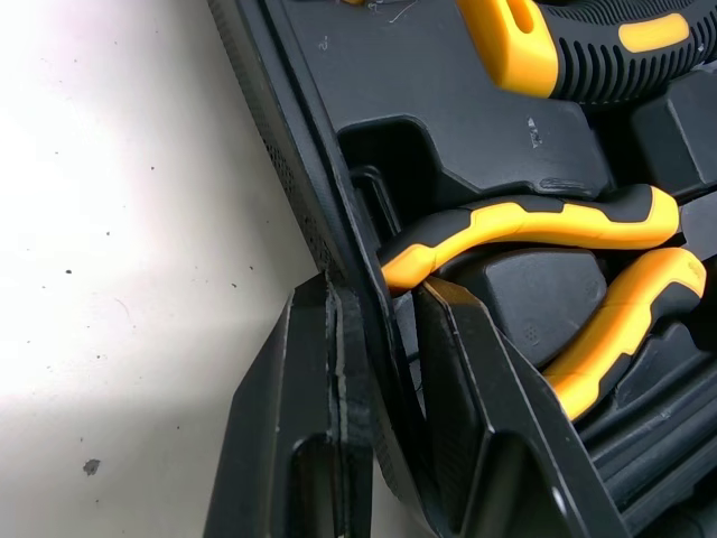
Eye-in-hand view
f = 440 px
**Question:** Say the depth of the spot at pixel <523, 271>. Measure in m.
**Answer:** 0.106 m

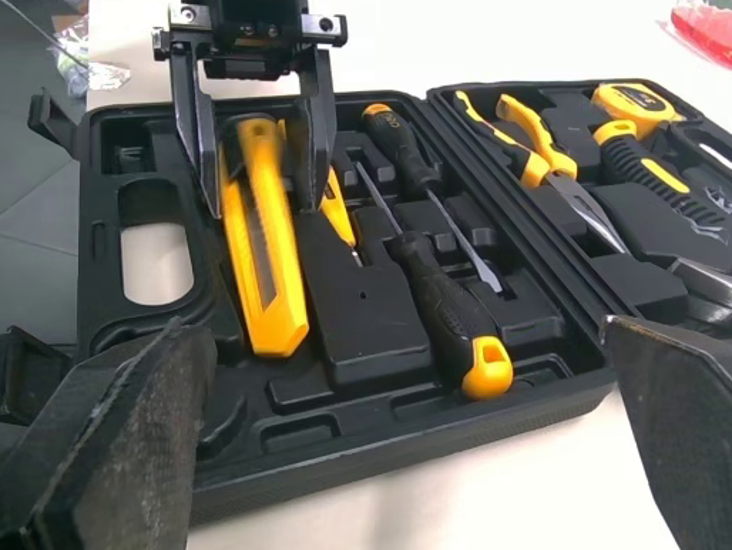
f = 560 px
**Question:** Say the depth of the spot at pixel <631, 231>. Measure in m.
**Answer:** 0.268 m

